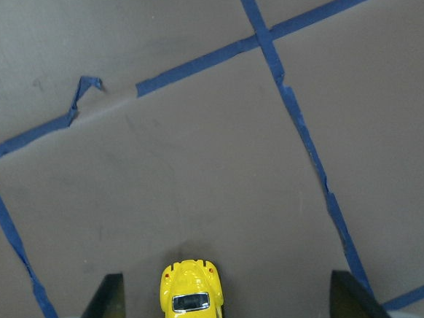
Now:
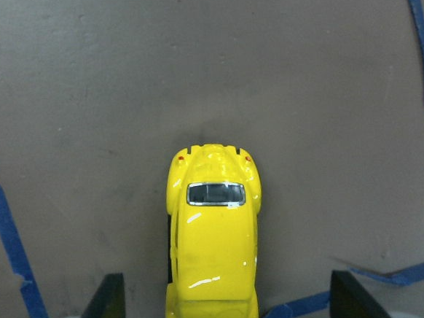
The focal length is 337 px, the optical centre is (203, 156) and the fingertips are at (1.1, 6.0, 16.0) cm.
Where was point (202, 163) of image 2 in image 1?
[181, 279]
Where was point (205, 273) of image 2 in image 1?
out of view
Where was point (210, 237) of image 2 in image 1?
out of view
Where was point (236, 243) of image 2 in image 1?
out of view
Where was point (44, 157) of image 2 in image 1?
[77, 280]
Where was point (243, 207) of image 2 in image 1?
[208, 309]
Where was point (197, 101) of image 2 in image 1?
[174, 230]
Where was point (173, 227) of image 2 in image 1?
out of view
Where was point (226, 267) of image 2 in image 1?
out of view
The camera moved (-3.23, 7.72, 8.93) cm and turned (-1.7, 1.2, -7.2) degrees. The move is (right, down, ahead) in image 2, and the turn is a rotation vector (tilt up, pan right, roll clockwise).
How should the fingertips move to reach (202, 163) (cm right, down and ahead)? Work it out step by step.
Match in image 1: (181, 279)
Lens distortion: small
Without the rotation = (181, 279) rotated by (1.7, -1.2, 7.2) degrees = (160, 264)
Shift in y = 264 - 163 = 101 px
Pixels from centre = 264 - 156 = 108 px
Depth = (focal length · move down - pixels from centre · move ahead) / shift = (337 · 7.72 - 108 · 8.93) / 101 = (2601.64 - 964.44) / 101 = 1637.2 / 101 = 16.2 cm
Right of the camera = (x - centre x) · depth / focal length = (202 - 203) · 16.2 / 337 = 0.0 cm
Down from the camera = (y - centre y) · depth / focal length = (163 - 156) · 16.2 / 337 = 0.3 cm
From the fingertips = (right, down, depth) - fingertips = (0.0, 0.3, 16.2) - (1.1, 6.0, 16.0) = (-1.1, -5.7, 0.2) cm
Would the fingertips close on that exact spot? no
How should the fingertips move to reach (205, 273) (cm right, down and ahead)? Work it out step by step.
Match in image 1: out of view, so can't triangulate
Depth ≈ 14.6 cm
Right of the camera = (x - centre x) · depth / focal length = (205 - 203) · 14.6 / 337 = 0.1 cm
Down from the camera = (y - centre y) · depth / focal length = (273 - 156) · 14.6 / 337 = 5.1 cm
From the fingertips = (right, down, depth) - fingertips = (0.1, 5.1, 14.6) - (1.1, 6.0, 16.0) = (-1.0, -0.9, -1.4) cm
Would the fingertips close on that exact spot? maybe
